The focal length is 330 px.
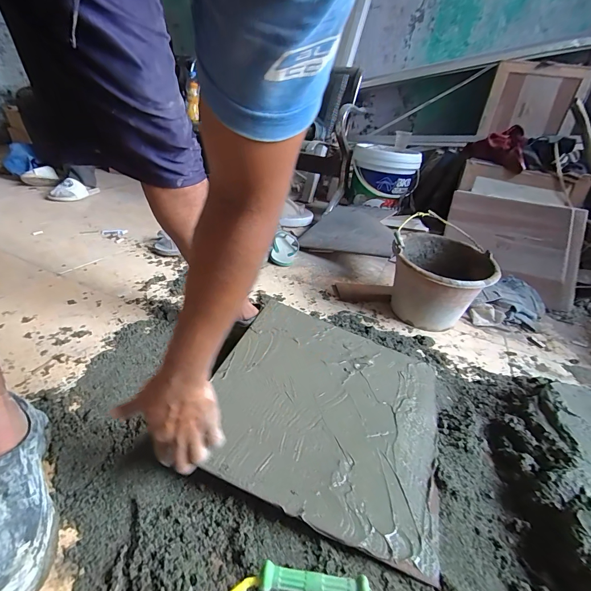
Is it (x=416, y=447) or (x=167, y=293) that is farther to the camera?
(x=167, y=293)

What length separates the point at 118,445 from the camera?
51.4 cm

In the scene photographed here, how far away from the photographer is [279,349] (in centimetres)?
65.7

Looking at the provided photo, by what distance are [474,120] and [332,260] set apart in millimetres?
1212

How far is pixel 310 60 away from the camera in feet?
0.680

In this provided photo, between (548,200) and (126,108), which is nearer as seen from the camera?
(126,108)

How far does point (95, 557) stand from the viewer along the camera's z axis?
39.7 cm

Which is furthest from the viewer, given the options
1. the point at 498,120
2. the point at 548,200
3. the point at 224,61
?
the point at 498,120

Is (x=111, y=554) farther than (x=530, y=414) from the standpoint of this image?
No

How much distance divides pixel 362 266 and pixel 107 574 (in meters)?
1.059

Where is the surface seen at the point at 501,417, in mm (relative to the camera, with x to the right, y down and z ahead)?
(397, 234, 629)

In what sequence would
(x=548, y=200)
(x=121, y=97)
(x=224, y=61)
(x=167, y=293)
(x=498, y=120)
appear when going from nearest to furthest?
(x=224, y=61) < (x=121, y=97) < (x=167, y=293) < (x=548, y=200) < (x=498, y=120)

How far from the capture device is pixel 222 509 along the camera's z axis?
1.487 feet

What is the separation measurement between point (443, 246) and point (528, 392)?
1.534 ft

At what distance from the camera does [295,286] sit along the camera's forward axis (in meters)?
1.043

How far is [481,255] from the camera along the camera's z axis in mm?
895

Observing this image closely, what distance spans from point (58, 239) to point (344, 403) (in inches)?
44.29

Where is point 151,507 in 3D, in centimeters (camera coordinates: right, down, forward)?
(-19.5, 28.7, 44.3)

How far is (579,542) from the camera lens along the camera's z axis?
423 mm

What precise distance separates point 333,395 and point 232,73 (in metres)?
0.523

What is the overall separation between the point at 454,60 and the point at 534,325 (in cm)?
179.0

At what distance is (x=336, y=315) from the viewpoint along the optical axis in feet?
3.036

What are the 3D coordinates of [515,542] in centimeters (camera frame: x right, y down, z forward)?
(31.3, 35.1, 46.6)
